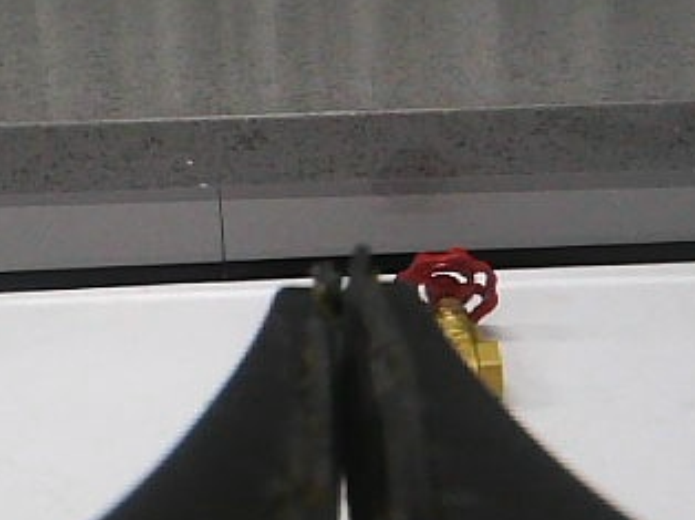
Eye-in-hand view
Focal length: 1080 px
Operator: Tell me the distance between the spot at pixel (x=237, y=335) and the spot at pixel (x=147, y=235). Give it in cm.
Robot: Roughly 8.6 cm in a straight line.
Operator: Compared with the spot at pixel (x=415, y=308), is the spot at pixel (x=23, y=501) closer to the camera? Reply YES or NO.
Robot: NO.
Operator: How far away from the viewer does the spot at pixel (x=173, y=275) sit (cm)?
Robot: Depth: 61.8 cm.
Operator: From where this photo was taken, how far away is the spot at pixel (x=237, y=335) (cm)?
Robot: 56.3 cm.
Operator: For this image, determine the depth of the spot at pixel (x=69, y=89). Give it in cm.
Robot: Around 62.4 cm.
